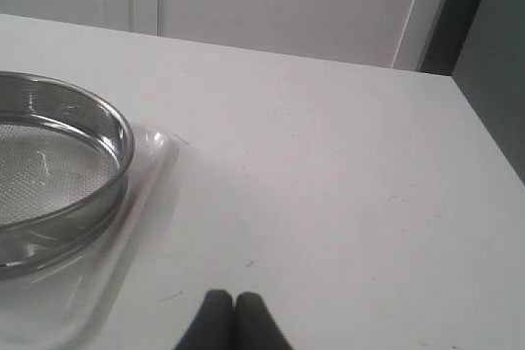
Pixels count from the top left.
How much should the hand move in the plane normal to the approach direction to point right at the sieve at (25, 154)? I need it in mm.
170 millimeters left; 35 millimeters down
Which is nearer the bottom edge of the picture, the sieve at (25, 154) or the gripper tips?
The gripper tips
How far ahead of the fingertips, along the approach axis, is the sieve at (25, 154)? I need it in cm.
Approx. 29.5 centimeters
